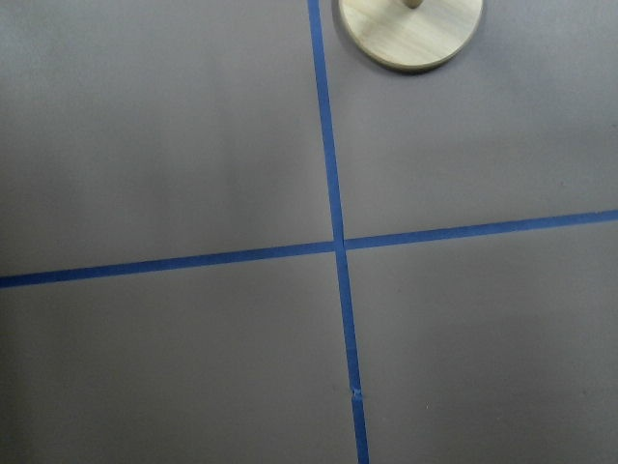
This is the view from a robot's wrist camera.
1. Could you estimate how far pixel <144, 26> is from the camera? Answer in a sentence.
Its depth is about 39.6cm.
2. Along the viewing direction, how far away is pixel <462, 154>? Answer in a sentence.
That's 40.0cm.
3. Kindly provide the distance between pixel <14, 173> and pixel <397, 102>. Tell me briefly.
Looks like 34.5cm.
